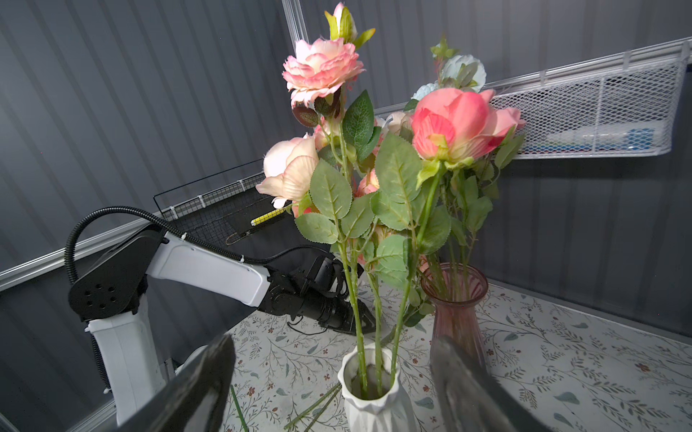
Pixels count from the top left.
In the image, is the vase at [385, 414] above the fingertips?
No.

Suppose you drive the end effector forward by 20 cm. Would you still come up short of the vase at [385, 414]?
no

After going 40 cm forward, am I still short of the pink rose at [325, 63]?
no

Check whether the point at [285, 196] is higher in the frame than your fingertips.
Yes.

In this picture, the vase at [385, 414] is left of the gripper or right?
Relative to the gripper, the vase at [385, 414] is on the right.

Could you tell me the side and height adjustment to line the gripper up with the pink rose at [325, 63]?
To center the pink rose at [325, 63] on the tool axis, the gripper moves 0.4 cm to the left and 9.9 cm up.

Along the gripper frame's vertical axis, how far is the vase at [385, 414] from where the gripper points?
For the arm to point straight at the vase at [385, 414], its up/down shift in the gripper's own frame is 20.3 cm down.

